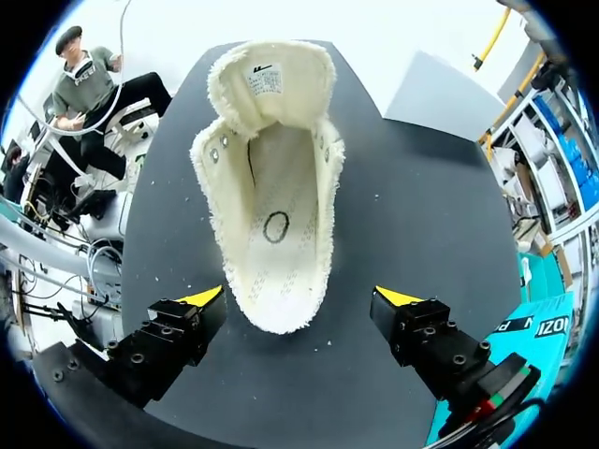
The tongue at (272, 79) has a depth from the camera of 5 inches.
In camera coordinates, the shoe at (276, 215) has a depth of 7 inches.
The point at (412, 255) has a depth from the camera of 8 inches.
The point at (158, 216) sits 7 inches from the camera.
The distance from the shoe at (276, 215) to the tongue at (272, 79) is 5 inches.
Measured from the camera, the point at (369, 207) is 8 inches away.
The point at (369, 207) and the point at (411, 224) are 2 inches apart.
In this photo, of the point at (411, 224) and the point at (226, 195), the more distant one is the point at (411, 224).
